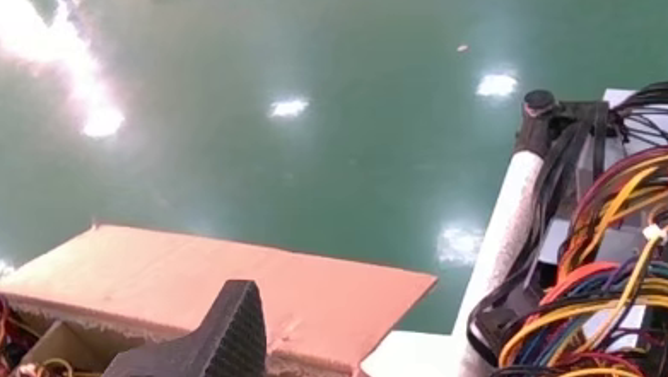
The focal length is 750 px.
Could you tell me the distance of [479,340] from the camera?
457 millimetres

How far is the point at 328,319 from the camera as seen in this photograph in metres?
0.556

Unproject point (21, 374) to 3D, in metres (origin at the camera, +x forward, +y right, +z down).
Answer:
(0.596, -0.235, 0.143)

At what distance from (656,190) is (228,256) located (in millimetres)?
407

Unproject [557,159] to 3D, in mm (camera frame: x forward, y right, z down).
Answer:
(444, 137, -18)

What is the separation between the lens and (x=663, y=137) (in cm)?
41.8

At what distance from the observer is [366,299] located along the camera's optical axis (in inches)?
22.44

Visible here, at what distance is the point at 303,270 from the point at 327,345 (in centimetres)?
11.4

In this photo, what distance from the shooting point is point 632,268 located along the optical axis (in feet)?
0.884

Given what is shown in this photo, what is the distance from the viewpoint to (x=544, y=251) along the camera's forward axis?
16.11 inches

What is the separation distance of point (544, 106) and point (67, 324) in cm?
43.9

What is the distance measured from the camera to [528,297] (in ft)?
1.324

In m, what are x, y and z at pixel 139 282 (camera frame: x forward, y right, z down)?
(0.664, -0.163, 0.082)

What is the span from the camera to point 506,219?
55.2 cm

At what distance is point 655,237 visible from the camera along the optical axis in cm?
26.4
